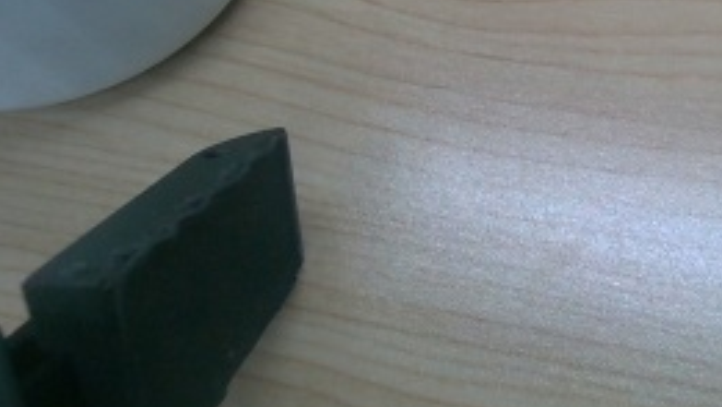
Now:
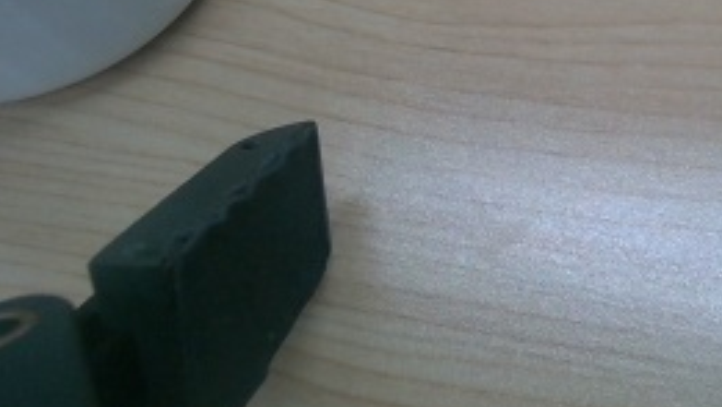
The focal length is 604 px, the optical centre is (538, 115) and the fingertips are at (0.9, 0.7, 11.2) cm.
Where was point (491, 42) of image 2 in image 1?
[540, 51]
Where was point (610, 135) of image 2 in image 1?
[667, 151]
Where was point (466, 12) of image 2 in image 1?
[513, 18]
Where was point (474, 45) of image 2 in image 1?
[522, 54]
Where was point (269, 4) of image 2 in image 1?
[308, 6]
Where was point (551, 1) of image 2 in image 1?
[602, 8]
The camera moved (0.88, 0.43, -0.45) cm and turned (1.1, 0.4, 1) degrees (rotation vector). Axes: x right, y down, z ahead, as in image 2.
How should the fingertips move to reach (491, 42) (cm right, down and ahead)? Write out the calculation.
Same point in image 1: (540, 51)
Lens distortion: small
Without the rotation = (540, 51) rotated by (-1.1, -0.4, -1) degrees = (535, 63)
Parallax in x = 535 - 491 = 44 px
Pixels from centre = 535 - 538 = -3 px
Depth = (focal length * move right - pixels from centre * move ahead) / parallax = (604 * 0.88 - (-3) * (-0.45)) / 44 = (531.52 - 1.35) / 44 = 530.17 / 44 = 12.0 cm
Right of the camera = (x - centre x) * depth / focal length = (491 - 538) * 12.0 / 604 = -0.9 cm
Down from the camera = (y - centre y) * depth / focal length = (42 - 115) * 12.0 / 604 = -1.5 cm
From the fingertips = (right, down, depth) - fingertips = (-0.9, -1.5, 12.0) - (0.9, 0.7, 11.2) = (-1.8, -2.2, 0.8) cm
If I closed now, would that point be between the fingertips? maybe
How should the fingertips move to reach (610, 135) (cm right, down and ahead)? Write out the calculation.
Same point in image 1: (667, 151)
Lens distortion: small
Without the rotation = (667, 151) rotated by (-1.1, -0.4, -1) degrees = (663, 160)
Parallax in x = 663 - 610 = 53 px
Pixels from centre = 663 - 538 = 125 px
Depth = (focal length * move right - pixels from centre * move ahead) / parallax = (604 * 0.88 - 125 * (-0.45)) / 53 = (531.52 - (-56.25)) / 53 = 587.77 / 53 = 11.1 cm
Right of the camera = (x - centre x) * depth / focal length = (610 - 538) * 11.1 / 604 = 1.3 cm
Down from the camera = (y - centre y) * depth / focal length = (135 - 115) * 11.1 / 604 = 0.4 cm
From the fingertips = (right, down, depth) - fingertips = (1.3, 0.4, 11.1) - (0.9, 0.7, 11.2) = (0.4, -0.3, -0.1) cm
If I closed now, would that point be between the fingertips? yes
